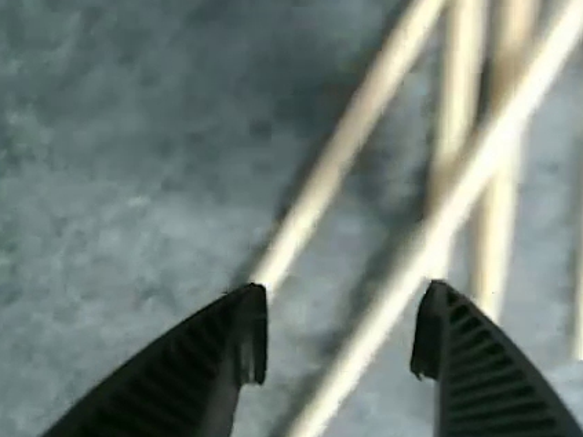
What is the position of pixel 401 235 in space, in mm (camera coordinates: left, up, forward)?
(-26, -4, 148)

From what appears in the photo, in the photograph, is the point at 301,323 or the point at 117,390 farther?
the point at 301,323

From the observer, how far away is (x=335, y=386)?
159 mm

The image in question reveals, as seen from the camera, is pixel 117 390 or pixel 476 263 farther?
pixel 476 263

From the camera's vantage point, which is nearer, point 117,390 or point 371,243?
point 117,390

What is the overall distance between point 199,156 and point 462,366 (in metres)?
0.08

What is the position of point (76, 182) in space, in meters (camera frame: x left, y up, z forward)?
(0.051, 0.009, 0.149)

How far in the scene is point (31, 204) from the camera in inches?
5.96

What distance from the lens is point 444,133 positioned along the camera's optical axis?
0.461 ft

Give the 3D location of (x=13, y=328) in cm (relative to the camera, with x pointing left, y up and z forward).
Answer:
(6.9, -2.7, 16.0)

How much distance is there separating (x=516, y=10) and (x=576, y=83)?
21 millimetres

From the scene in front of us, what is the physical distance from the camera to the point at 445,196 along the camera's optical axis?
144 mm

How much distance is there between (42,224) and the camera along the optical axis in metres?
0.15

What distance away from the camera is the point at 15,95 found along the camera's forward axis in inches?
5.72

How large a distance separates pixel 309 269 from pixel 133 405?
0.07m

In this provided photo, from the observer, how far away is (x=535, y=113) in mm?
138

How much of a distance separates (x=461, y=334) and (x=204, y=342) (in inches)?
1.77

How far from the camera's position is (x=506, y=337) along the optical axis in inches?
4.22

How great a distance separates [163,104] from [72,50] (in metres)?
0.02

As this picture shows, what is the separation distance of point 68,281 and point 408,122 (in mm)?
91

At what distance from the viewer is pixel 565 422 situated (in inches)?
3.49
